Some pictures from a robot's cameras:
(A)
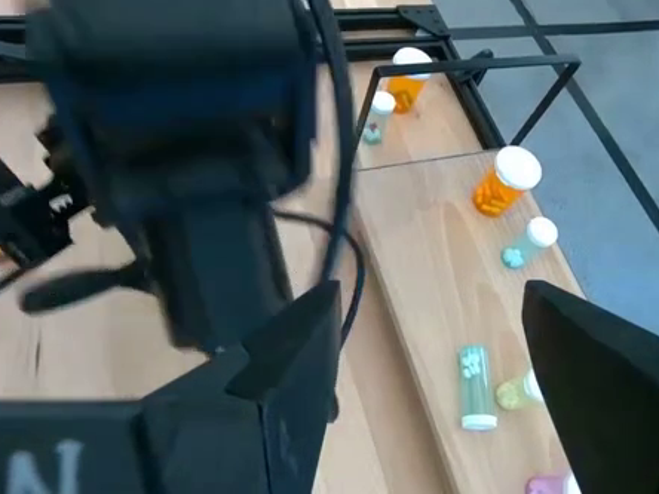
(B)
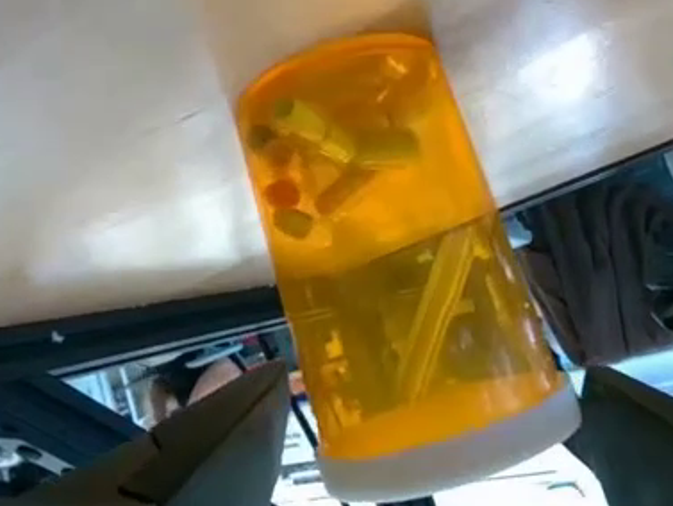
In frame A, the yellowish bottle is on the right.
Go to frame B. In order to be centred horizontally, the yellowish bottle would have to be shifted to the left.
